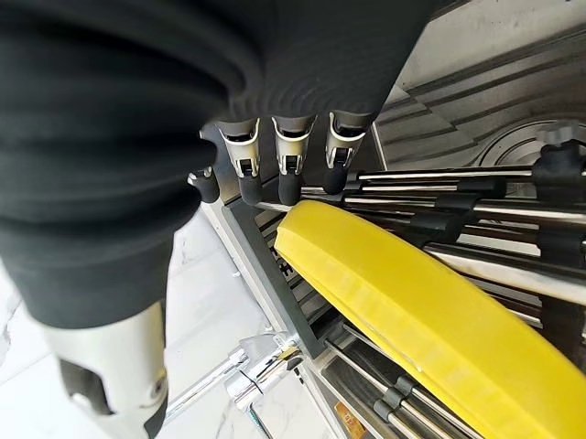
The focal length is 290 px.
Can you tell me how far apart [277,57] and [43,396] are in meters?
0.534

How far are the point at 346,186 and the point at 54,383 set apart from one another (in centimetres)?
49.0

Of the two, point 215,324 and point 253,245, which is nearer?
point 253,245

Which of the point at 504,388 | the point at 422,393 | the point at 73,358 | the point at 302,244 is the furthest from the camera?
the point at 422,393

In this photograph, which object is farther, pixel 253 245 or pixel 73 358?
pixel 253 245

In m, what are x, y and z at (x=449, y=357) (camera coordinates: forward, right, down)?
(0.090, 0.053, 0.038)

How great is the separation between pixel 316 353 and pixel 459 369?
0.310 metres

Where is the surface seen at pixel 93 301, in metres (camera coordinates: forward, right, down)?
(0.058, -0.037, 0.013)

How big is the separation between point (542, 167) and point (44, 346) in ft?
1.821

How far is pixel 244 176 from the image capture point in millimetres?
171

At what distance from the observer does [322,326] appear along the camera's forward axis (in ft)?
1.258

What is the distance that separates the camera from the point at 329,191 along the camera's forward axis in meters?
0.177

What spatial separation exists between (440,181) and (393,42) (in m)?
0.089

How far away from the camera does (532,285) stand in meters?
0.089

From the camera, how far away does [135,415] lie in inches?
2.81

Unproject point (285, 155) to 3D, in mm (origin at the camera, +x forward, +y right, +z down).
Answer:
(147, 4, -40)

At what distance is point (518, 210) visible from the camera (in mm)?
100

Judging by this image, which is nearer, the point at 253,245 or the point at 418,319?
the point at 418,319

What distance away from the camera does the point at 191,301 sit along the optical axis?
47.0 cm

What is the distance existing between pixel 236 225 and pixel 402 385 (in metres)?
0.222

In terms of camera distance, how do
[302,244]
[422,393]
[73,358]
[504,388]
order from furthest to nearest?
[422,393] → [302,244] → [504,388] → [73,358]

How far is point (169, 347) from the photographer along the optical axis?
480mm

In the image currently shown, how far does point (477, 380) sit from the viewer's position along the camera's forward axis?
87 millimetres
